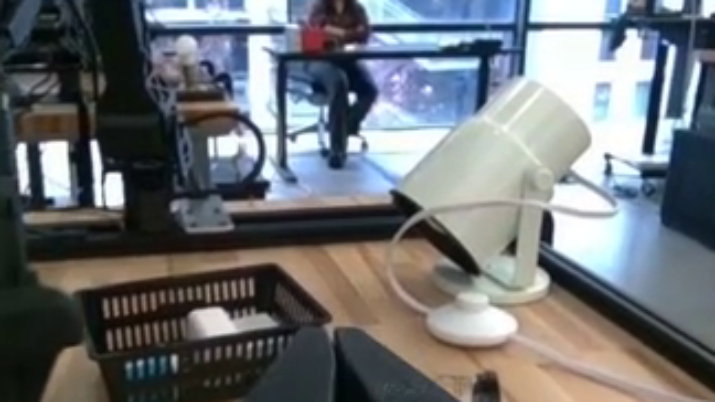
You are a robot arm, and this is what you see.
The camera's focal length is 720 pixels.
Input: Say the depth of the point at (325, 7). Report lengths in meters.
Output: 4.184m.
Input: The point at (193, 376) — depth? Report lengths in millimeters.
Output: 439mm.
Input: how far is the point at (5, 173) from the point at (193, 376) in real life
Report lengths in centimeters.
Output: 17.0cm.
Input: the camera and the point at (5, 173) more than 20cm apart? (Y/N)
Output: Y.
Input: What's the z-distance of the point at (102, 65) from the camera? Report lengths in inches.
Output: 25.3in.
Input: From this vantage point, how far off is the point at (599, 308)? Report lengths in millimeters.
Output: 623mm.
